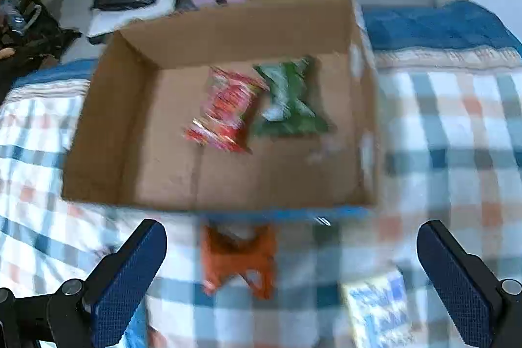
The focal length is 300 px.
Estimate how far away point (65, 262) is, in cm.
31.6
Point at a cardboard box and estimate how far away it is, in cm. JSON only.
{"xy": [129, 157], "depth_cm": 38.4}
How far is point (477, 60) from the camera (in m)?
0.374
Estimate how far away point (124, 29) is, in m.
0.363
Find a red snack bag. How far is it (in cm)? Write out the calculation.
Pixel: (221, 124)
Edges: (214, 146), (236, 72)
Size in pixels = sqrt((236 - 214)^2 + (146 - 72)^2) = 77 px
Actual size ≈ 10.2 cm
Distance from the camera = focal length * actual size / size in pixels = 300 * 10.2 / 77 = 39.7 cm
